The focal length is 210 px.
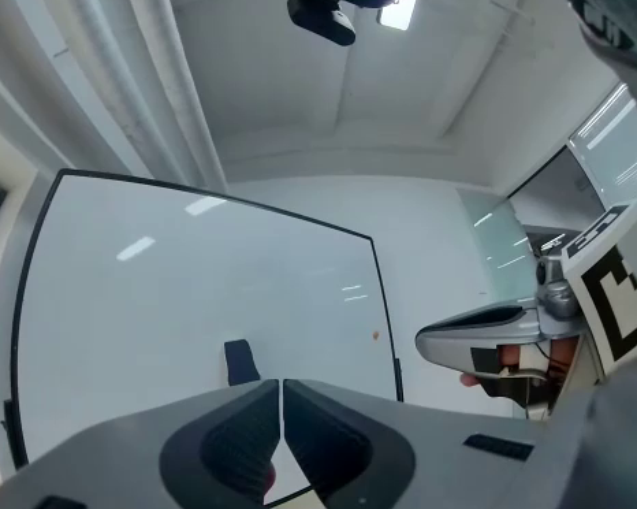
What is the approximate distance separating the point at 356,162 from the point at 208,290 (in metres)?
1.68

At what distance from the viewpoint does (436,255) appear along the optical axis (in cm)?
146.0

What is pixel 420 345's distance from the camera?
0.17m

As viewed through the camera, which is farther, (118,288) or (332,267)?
(332,267)

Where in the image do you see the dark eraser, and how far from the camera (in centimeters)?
[242,360], 41.9 centimeters

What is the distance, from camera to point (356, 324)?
2.511ft

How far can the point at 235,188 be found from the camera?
1.50 metres

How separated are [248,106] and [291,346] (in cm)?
205.4

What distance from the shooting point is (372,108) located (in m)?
1.85

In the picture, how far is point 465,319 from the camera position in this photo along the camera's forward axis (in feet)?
0.54

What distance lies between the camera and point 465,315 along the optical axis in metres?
0.17

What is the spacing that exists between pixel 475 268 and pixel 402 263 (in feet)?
2.27

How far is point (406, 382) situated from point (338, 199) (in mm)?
1302

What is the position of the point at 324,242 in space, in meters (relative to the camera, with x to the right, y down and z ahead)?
(0.024, -0.045, 0.794)

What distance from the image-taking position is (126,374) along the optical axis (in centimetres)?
28.0

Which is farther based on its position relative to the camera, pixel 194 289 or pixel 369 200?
pixel 369 200

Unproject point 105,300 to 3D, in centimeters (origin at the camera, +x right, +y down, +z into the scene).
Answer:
(-45.6, 8.8, 30.2)

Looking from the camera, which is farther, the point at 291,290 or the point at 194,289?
the point at 291,290
